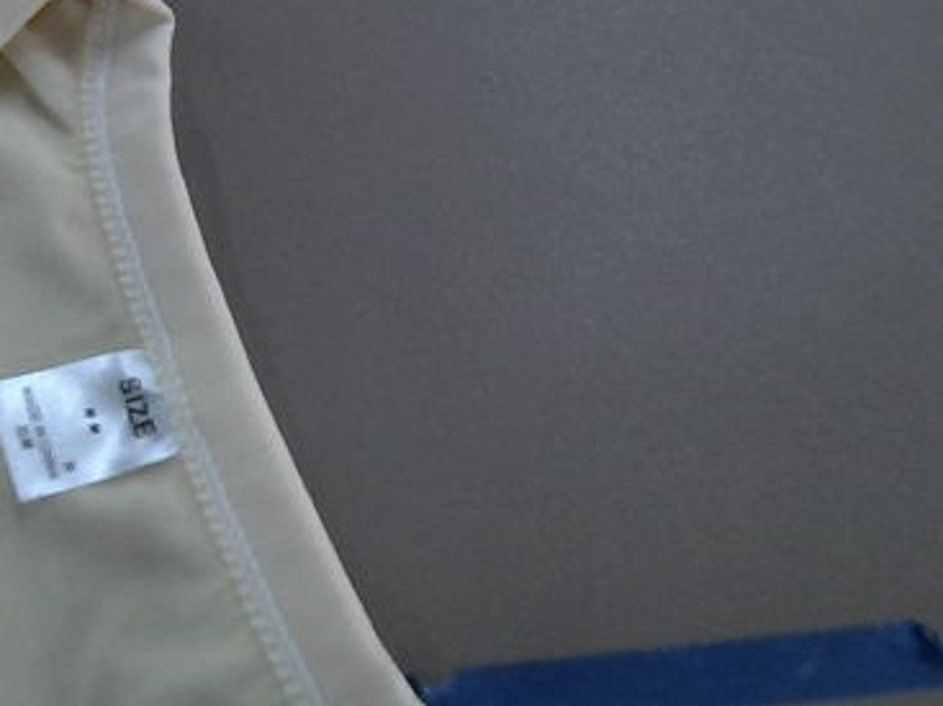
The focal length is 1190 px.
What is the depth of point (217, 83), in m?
0.222
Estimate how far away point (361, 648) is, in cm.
17.1
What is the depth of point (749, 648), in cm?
17.6
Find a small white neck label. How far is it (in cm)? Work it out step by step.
Pixel: (83, 422)
Endpoints: (1, 444), (159, 399)
Size in pixels = √((159 − 1)² + (444 − 399)²) = 164 px
Real size ≈ 2.6 cm
Depth = focal length × real size / size in pixels = 1190 × 2.6 / 164 = 18.9 cm
